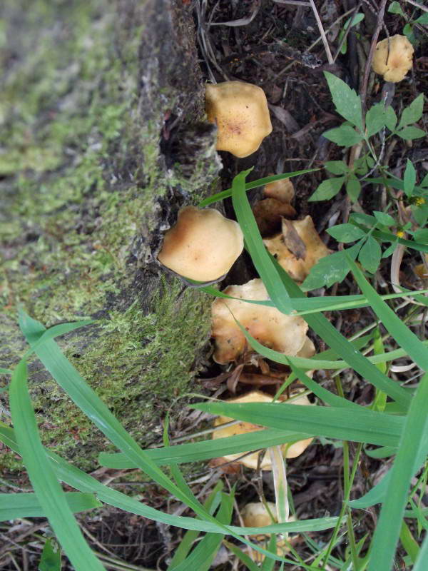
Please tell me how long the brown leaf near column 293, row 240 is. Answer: 2.6 cm
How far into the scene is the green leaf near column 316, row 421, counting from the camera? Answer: 32.4 cm
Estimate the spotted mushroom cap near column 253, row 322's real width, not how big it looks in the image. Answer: 4.7 cm
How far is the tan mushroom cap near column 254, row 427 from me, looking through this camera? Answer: 43.5 cm
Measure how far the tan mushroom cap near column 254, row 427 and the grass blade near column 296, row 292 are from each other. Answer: 9.7 cm
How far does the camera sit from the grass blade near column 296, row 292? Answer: 37.9 cm
